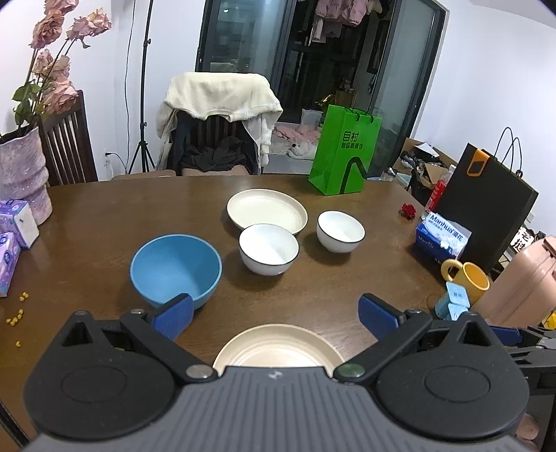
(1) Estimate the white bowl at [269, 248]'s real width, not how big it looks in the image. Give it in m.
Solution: 0.117
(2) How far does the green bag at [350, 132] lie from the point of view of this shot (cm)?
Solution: 72.5
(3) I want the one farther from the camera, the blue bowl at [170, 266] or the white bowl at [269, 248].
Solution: white bowl
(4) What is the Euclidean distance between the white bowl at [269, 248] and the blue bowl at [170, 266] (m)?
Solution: 0.209
